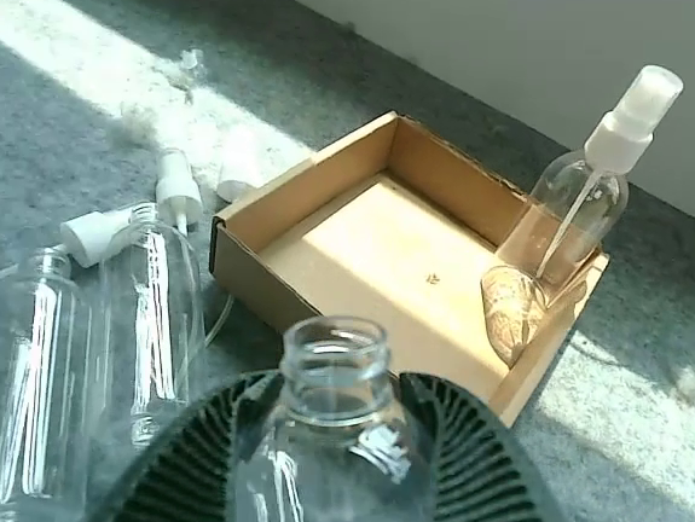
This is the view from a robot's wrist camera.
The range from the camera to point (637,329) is 323 millimeters.
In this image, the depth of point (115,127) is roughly 332 millimeters.
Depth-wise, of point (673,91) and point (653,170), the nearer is point (673,91).
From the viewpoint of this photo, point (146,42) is 395 millimeters away.
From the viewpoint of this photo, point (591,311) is 325 millimeters away.
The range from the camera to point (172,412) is 228 millimeters.
